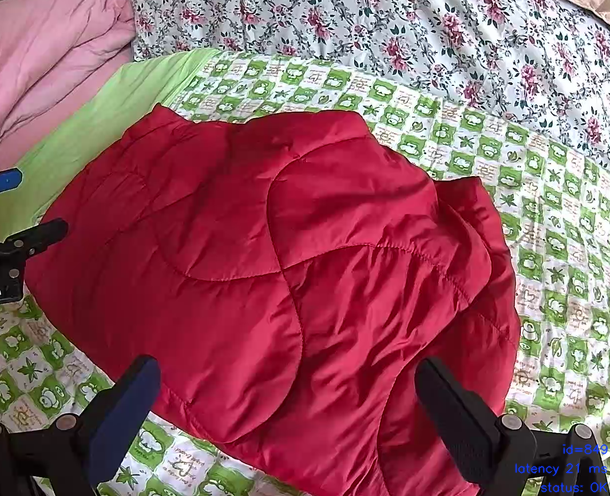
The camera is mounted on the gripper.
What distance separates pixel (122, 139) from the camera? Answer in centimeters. about 33.7 centimeters
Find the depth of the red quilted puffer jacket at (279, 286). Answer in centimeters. about 19.3 centimeters
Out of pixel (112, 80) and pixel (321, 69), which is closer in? pixel (321, 69)
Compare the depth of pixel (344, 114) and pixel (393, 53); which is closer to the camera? pixel (344, 114)
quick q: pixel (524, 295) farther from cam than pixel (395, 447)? yes
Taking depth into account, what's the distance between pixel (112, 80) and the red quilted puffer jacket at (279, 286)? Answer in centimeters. about 78.2 centimeters
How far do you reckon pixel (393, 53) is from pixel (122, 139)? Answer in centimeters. about 44.6 centimeters
